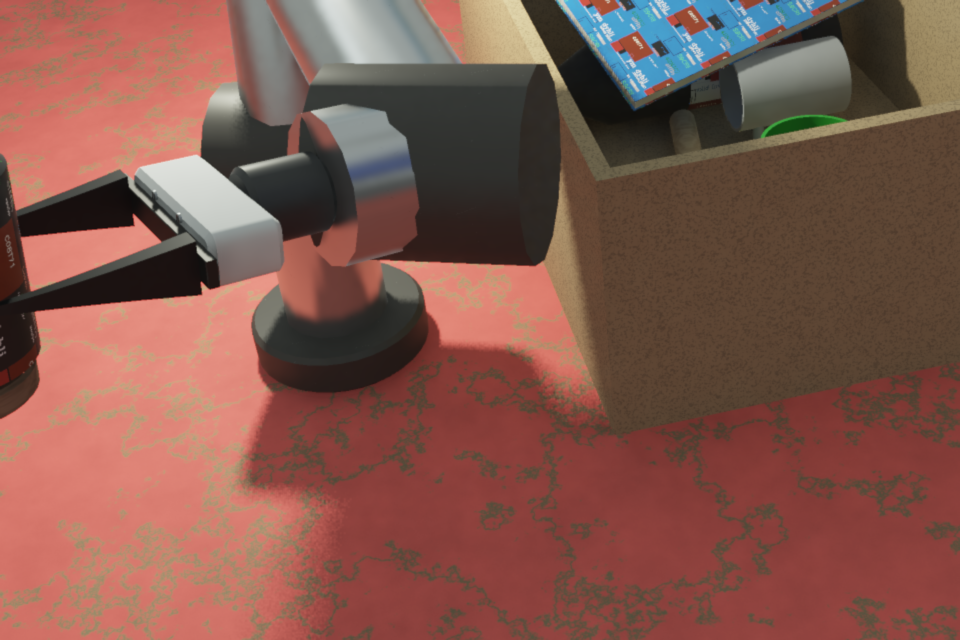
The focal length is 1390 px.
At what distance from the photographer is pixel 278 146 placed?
1.006 meters

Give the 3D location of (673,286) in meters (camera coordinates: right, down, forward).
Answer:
(0.134, -0.023, 0.962)

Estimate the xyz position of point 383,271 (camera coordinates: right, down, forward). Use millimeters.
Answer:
(-82, -41, 1177)

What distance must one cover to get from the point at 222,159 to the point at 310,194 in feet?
1.071

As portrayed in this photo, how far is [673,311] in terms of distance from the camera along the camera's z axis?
3.199 ft

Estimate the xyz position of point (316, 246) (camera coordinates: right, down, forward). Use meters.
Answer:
(-0.089, -0.040, 0.761)

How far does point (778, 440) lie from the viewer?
1.008 m

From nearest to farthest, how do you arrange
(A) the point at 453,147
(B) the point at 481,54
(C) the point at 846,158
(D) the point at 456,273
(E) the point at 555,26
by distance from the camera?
(A) the point at 453,147 < (C) the point at 846,158 < (D) the point at 456,273 < (B) the point at 481,54 < (E) the point at 555,26

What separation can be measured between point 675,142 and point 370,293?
14.83 inches

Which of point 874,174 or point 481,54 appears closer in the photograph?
point 874,174

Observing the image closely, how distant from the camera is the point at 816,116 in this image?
1.173 metres

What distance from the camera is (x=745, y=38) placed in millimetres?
1265

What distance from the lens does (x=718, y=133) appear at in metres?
1.362

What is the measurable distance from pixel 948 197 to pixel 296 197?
490 millimetres

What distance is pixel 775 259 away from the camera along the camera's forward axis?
0.966 meters

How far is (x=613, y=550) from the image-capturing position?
0.940 m

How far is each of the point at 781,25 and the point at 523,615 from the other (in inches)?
25.12

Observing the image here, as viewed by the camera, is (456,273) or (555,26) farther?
(555,26)

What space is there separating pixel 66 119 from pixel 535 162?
96.1 cm

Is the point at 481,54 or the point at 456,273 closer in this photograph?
the point at 456,273

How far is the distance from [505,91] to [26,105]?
1.037 meters

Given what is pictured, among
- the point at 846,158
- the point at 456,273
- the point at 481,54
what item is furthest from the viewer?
the point at 481,54

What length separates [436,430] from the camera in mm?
1059
